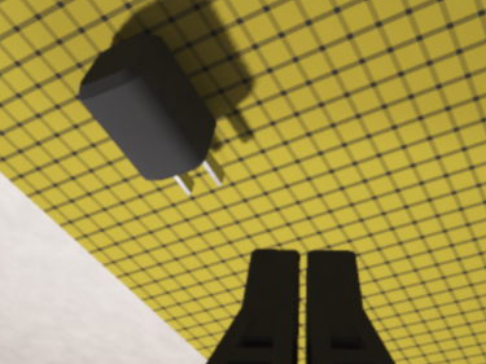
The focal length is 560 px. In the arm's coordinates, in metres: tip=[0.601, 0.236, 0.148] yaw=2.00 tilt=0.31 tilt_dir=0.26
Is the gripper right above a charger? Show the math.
Charger: at (150, 110)
Spot straight below the gripper: (323, 31)
Gap right in the image ≈ -0.049 m
Gap up in the image ≈ -0.014 m
Image right, in the arm's axes = (cos(yaw), sin(yaw)) = (cos(2.00), sin(2.00)) = (-0.416, 0.909)
Image up, in the arm's axes = (-sin(yaw), cos(yaw)) = (-0.909, -0.416)
Move = gap right · image right + gap up · image up = -0.049 · (-0.416, 0.909) + (-0.014) · (-0.909, -0.416) = (0.033, -0.039) m
New position = tip + move = (0.601, 0.236) + (0.033, -0.039) = (0.634, 0.197) m
Length of the move = √(0.033² + (-0.039)²) = 0.051 m
Lined up (within 0.02 m)? 0.051 ≥ 0.02, so no
